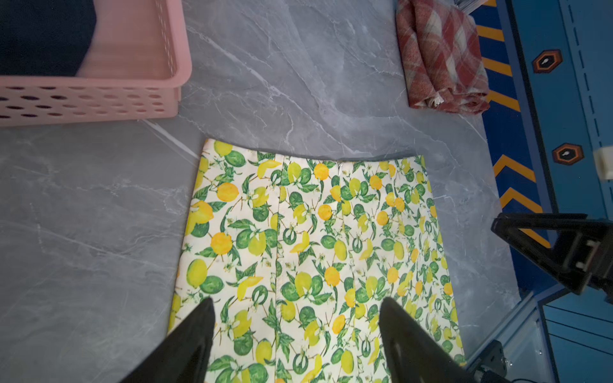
Kindly provide the distance between the spot at pixel (453, 253) and the plaid skirt at (441, 60). No need to be exact.
34 centimetres
What is the Euclidean distance between the pink perforated basket at (132, 99) and the spot at pixel (81, 352)? No need to be exact.
21 centimetres
Which sits in front relative to the camera, the plaid skirt at (441, 60) or the pink perforated basket at (132, 99)?
the pink perforated basket
which is nearer, the spot at pixel (58, 93) or the spot at pixel (542, 50)
the spot at pixel (58, 93)
